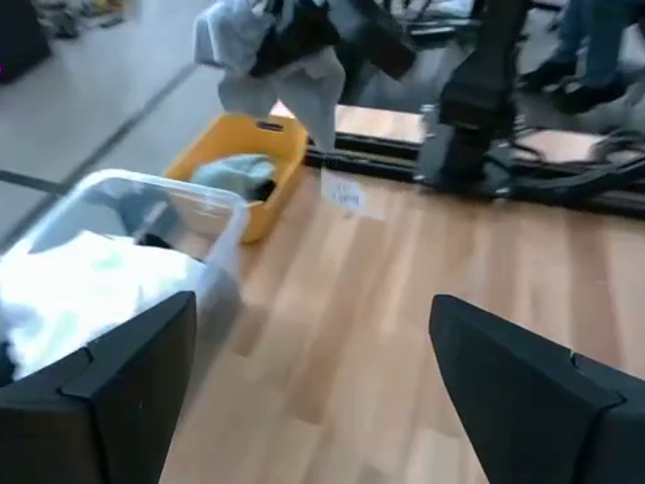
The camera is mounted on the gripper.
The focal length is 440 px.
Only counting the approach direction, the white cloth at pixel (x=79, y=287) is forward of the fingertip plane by 22.8 centimetres.
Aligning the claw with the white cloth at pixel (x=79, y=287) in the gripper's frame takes 17.3 centimetres to the left and 9.9 centimetres down.
